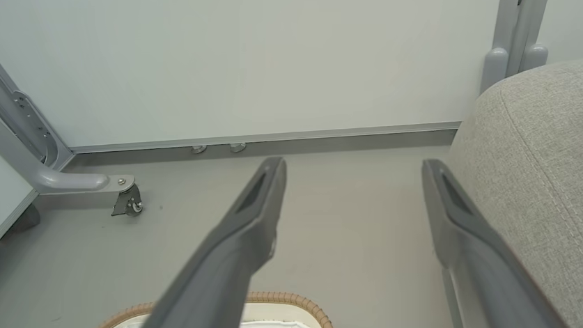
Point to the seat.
x=564, y=168
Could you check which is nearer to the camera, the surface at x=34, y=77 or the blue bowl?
No blue bowl in this image.
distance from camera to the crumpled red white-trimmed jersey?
Crumpled red white-trimmed jersey not visible.
